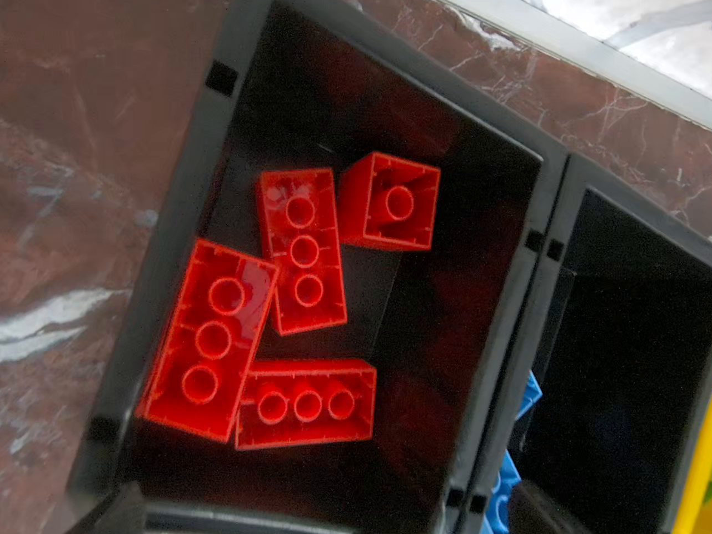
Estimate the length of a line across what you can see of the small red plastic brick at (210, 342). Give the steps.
Physical span ≈ 6.4 cm
Endpoints: (181, 429), (242, 254)
Span in the image = √((242 − 181)² + (429 − 254)²) = 185 px
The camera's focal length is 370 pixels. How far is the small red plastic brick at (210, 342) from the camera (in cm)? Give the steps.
Distance from the camera = focal length × physical span ÷ span in the image = 370 × 6.4 ÷ 185 = 12.8 cm
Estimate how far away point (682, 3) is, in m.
0.224
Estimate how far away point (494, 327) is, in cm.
13.0
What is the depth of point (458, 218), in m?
0.166
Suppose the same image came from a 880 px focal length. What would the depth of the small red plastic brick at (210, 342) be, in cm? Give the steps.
Distance from the camera = focal length × physical span ÷ span in the image = 880 × 6.4 ÷ 185 = 30.4 cm
